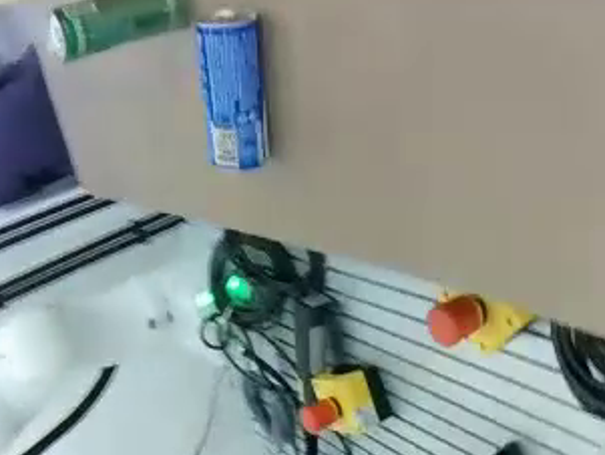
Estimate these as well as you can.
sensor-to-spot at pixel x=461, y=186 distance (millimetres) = 478
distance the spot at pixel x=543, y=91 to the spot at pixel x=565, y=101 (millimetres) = 15
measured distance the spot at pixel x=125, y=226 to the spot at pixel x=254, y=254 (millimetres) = 864
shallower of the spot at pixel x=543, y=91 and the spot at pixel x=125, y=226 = spot at pixel x=543, y=91
